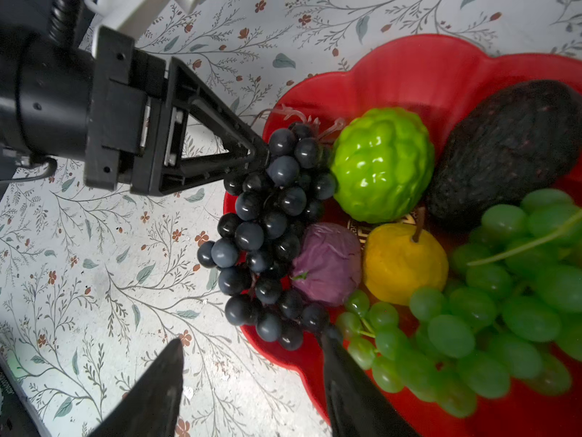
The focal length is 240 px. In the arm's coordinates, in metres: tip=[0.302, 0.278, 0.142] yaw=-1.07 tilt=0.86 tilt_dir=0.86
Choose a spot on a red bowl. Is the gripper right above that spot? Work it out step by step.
Red bowl: at (431, 75)
Where the gripper would land: (295, 331)
Error right in the picture ≈ 0.108 m
Error up in the picture ≈ 0.161 m
Picture right, in the arm's axes = (cos(yaw), sin(yaw)) = (cos(-1.07), sin(-1.07)) = (0.480, -0.877)
Picture up, in the arm's axes = (-sin(yaw), cos(yaw)) = (0.877, 0.480)
Move = error right × picture right + error up × picture up = 0.108 × (0.480, -0.877) + 0.161 × (0.877, 0.480) = (0.193, -0.017) m
Goal = tip + move = (0.302, 0.278) + (0.193, -0.017) = (0.495, 0.261) m
Distance to move = √(0.193² + (-0.017)²) = 0.194 m
Lined up (within 0.02 m)? 0.194 ≥ 0.02, so no
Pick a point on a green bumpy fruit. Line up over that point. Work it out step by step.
Green bumpy fruit: at (382, 166)
Where the gripper would land: (295, 331)
Error right in the picture ≈ 0.065 m
Error up in the picture ≈ 0.091 m
Picture right, in the arm's axes = (cos(yaw), sin(yaw)) = (cos(-1.07), sin(-1.07)) = (0.480, -0.877)
Picture up, in the arm's axes = (-sin(yaw), cos(yaw)) = (0.877, 0.480)
Move = error right × picture right + error up × picture up = 0.065 × (0.480, -0.877) + 0.091 × (0.877, 0.480) = (0.111, -0.013) m
Goal = tip + move = (0.302, 0.278) + (0.111, -0.013) = (0.413, 0.265) m
Distance to move = √(0.111² + (-0.013)²) = 0.112 m
Lined up before the move (within 0.02 m)? 0.112 ≥ 0.02, so no
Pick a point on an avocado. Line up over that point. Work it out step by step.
Avocado: at (513, 146)
Where the gripper would land: (295, 331)
Error right in the picture ≈ 0.126 m
Error up in the picture ≈ 0.089 m
Picture right, in the arm's axes = (cos(yaw), sin(yaw)) = (cos(-1.07), sin(-1.07)) = (0.480, -0.877)
Picture up, in the arm's axes = (-sin(yaw), cos(yaw)) = (0.877, 0.480)
Move = error right × picture right + error up × picture up = 0.126 × (0.480, -0.877) + 0.089 × (0.877, 0.480) = (0.139, -0.068) m
Goal = tip + move = (0.302, 0.278) + (0.139, -0.068) = (0.441, 0.210) m
Distance to move = √(0.139² + (-0.068)²) = 0.155 m
Lined up before the move (within 0.02 m)? 0.155 ≥ 0.02, so no
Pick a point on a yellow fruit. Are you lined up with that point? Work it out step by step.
Yellow fruit: at (402, 264)
Where the gripper would land: (295, 331)
Error right in the picture ≈ 0.068 m
Error up in the picture ≈ 0.036 m
Picture right, in the arm's axes = (cos(yaw), sin(yaw)) = (cos(-1.07), sin(-1.07)) = (0.480, -0.877)
Picture up, in the arm's axes = (-sin(yaw), cos(yaw)) = (0.877, 0.480)
Move = error right × picture right + error up × picture up = 0.068 × (0.480, -0.877) + 0.036 × (0.877, 0.480) = (0.064, -0.042) m
Goal = tip + move = (0.302, 0.278) + (0.064, -0.042) = (0.366, 0.236) m
Distance to move = √(0.064² + (-0.042)²) = 0.077 m
Lined up (within 0.02 m)? 0.077 ≥ 0.02, so no
